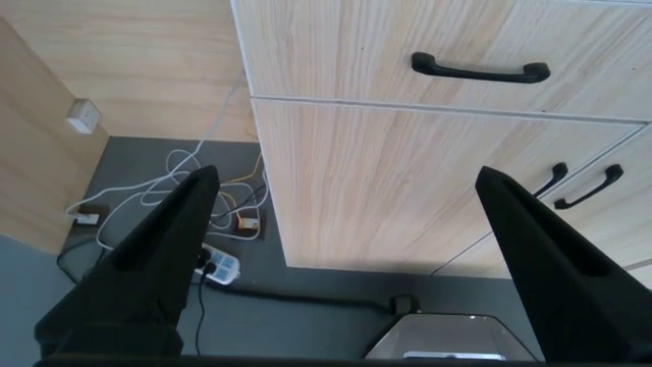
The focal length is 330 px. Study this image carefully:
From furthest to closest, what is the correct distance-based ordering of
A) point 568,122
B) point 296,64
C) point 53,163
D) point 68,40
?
point 53,163
point 68,40
point 568,122
point 296,64

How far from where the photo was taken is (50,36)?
84.3 centimetres

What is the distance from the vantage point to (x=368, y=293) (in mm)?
992

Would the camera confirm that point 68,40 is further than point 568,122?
Yes

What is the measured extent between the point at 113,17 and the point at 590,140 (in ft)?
3.163

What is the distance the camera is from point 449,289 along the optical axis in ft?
3.310

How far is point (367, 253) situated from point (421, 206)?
0.931 feet

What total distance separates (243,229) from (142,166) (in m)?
0.414

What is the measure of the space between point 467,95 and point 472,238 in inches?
17.98

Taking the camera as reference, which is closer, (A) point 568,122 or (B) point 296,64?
(B) point 296,64

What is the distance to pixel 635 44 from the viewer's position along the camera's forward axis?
29.6 cm

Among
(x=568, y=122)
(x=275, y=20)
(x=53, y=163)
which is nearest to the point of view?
(x=275, y=20)

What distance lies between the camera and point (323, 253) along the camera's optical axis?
0.846 metres

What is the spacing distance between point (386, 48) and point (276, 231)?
824mm

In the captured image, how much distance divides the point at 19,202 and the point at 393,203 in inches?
36.99

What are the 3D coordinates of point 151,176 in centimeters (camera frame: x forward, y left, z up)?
(110.4, 57.0, 3.5)

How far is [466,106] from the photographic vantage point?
0.370 metres

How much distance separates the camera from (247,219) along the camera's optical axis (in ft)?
3.467

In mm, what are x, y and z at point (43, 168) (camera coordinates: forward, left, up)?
(922, 771, 51)

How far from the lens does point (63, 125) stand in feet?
3.212

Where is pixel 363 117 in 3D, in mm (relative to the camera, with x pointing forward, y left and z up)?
(391, -42, 80)

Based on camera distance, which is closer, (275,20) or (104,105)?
(275,20)

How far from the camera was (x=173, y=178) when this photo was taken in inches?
43.60
